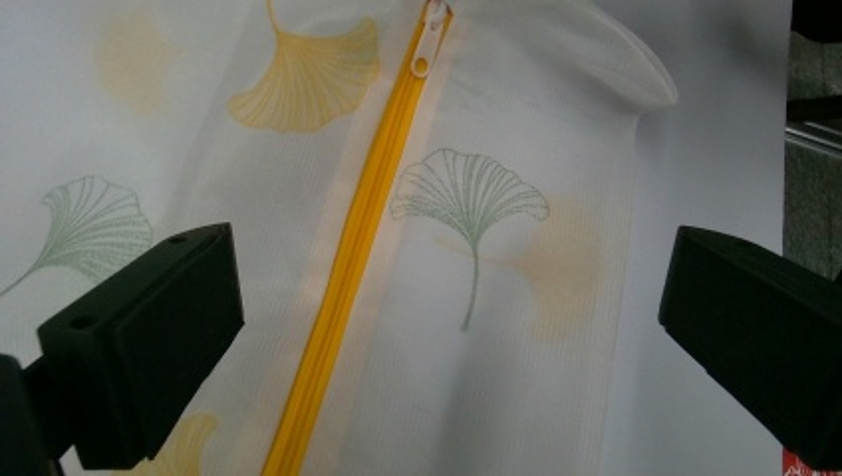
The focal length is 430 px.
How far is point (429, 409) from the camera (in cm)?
13.6
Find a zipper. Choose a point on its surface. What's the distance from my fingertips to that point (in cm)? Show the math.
Where the fingertips would meet: pixel (459, 246), depth ~ 11.2 cm
Zipper: pixel (348, 268), depth ~ 15.0 cm
Ahead = object depth - fingertip depth = 15.0 - 11.2 = 3.8 cm
Right of the fingertips ~ -3.5 cm
Down from the fingertips ~ 0.9 cm
Distance = sqrt(ahead**2 + right**2 + down**2) = sqrt(3.8**2 + (-3.5)**2 + 0.9**2) = 5.2 cm
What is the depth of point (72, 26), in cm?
17.2
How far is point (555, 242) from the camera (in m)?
0.162
